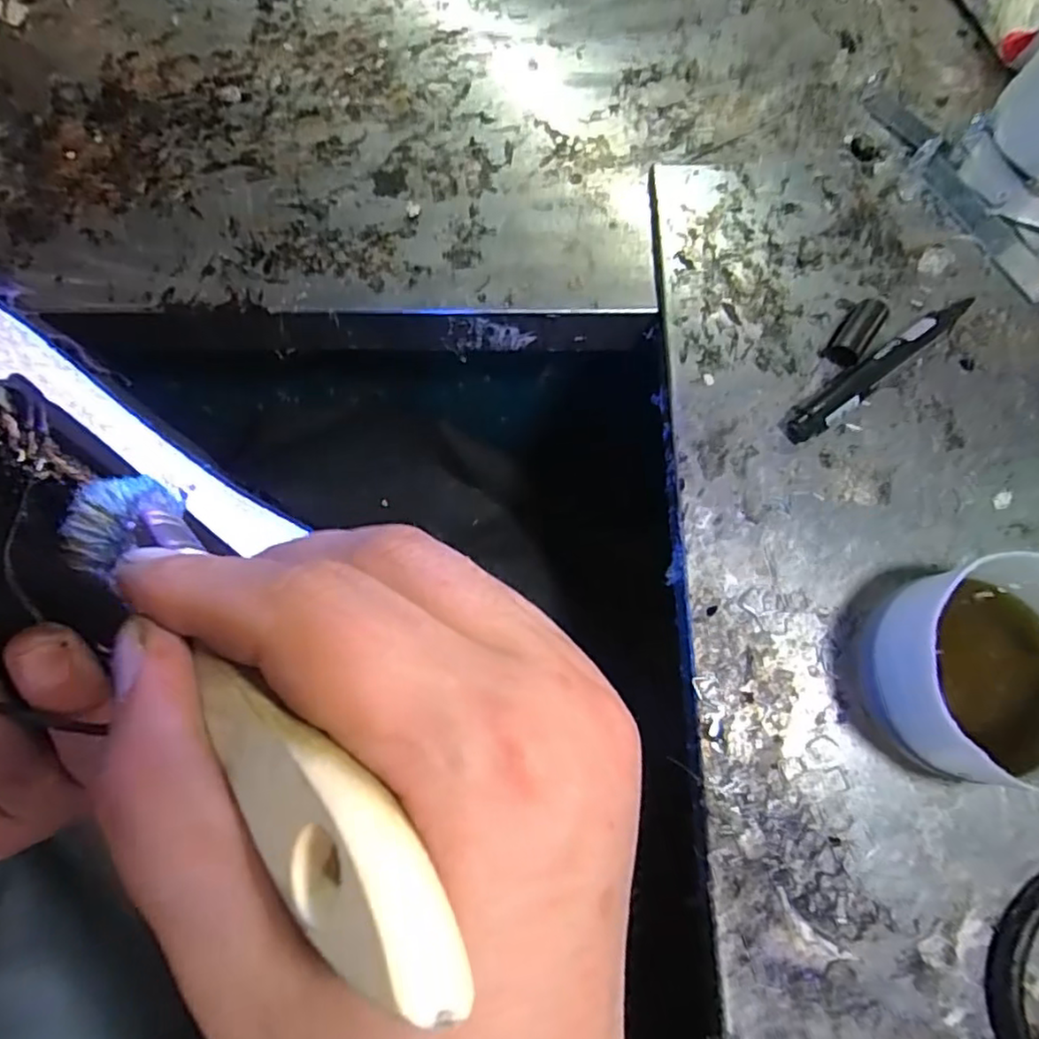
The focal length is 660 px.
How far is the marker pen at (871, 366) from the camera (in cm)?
34.2
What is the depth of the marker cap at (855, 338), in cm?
35.0
